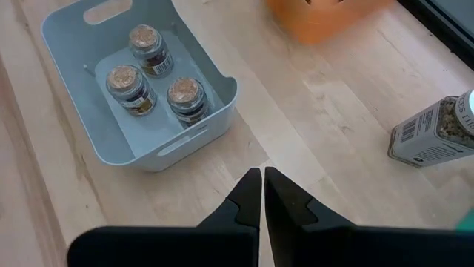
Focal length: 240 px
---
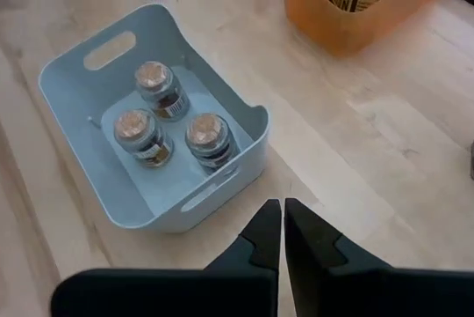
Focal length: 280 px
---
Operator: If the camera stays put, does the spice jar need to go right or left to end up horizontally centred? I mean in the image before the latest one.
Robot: Right.
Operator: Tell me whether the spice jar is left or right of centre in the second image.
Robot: Left.
